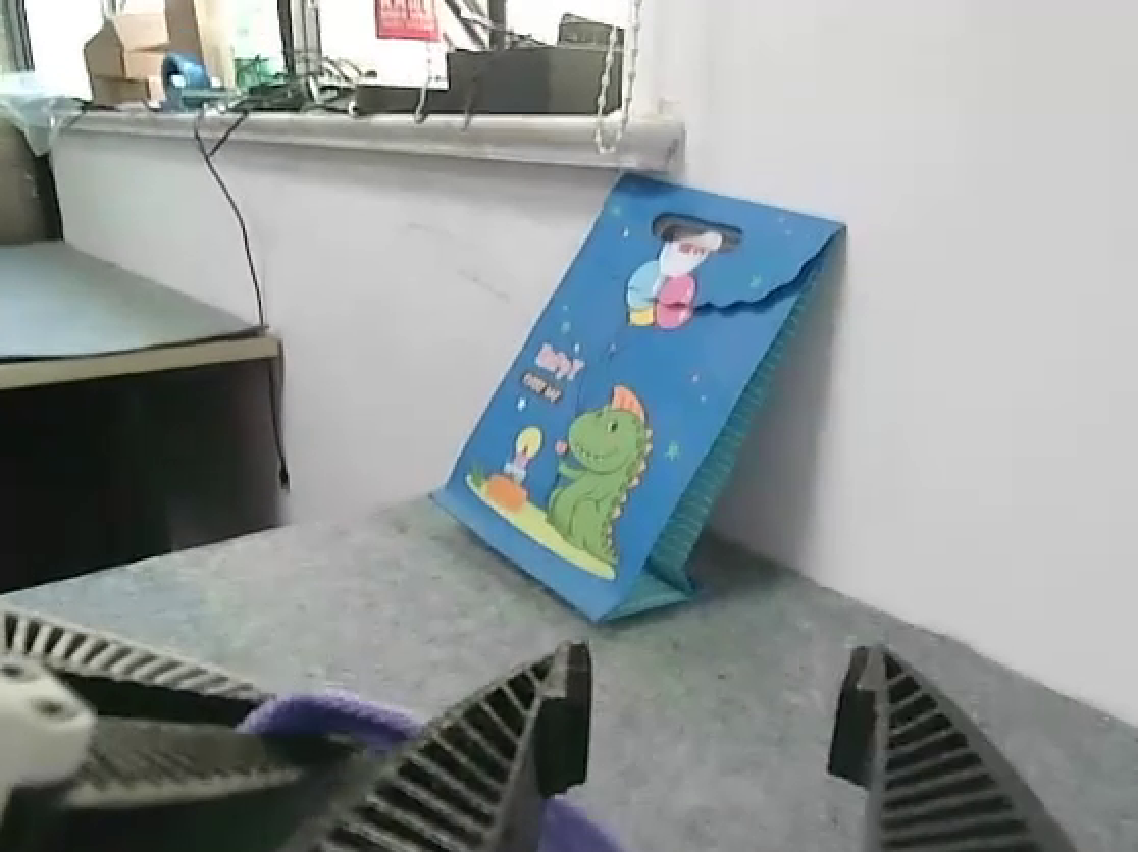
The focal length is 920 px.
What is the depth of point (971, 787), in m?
0.097
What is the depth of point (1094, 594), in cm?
46.5
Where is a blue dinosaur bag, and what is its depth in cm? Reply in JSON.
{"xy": [635, 390], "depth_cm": 56.3}
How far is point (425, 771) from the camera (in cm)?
9.9
